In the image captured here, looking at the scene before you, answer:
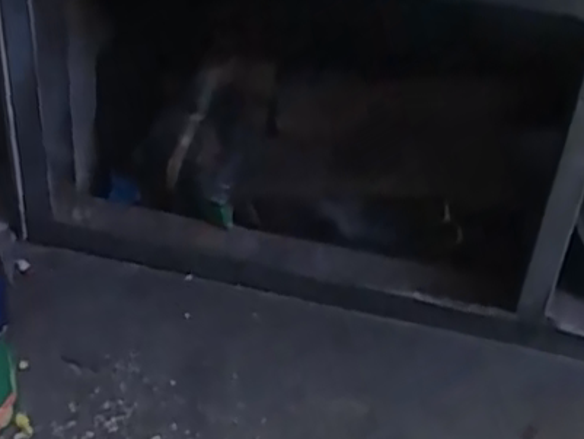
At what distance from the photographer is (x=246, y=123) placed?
96.3 centimetres

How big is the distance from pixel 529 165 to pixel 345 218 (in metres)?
0.23

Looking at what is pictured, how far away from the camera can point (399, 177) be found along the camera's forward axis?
38.79 inches

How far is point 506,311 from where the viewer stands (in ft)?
2.93

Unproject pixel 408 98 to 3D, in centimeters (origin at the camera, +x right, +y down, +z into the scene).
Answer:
(13.3, -13.7, 95.8)

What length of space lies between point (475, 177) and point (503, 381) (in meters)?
0.24

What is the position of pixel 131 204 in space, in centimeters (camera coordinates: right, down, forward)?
(-18.5, -1.6, 97.5)

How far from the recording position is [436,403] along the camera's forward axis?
811 millimetres

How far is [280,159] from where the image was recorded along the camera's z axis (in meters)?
0.98

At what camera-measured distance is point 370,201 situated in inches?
39.30

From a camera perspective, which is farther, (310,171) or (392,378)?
(310,171)

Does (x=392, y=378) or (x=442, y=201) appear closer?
(x=392, y=378)

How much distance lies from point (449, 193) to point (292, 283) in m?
0.21

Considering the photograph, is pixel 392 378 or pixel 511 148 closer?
pixel 392 378

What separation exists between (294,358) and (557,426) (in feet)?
0.86

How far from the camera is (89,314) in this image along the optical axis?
863 mm

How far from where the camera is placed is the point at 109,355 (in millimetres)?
824

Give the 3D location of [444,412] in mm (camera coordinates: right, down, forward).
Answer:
(149, 188, 803)

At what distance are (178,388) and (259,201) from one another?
0.27m

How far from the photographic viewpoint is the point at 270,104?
0.97 meters

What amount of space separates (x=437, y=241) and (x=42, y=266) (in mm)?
444
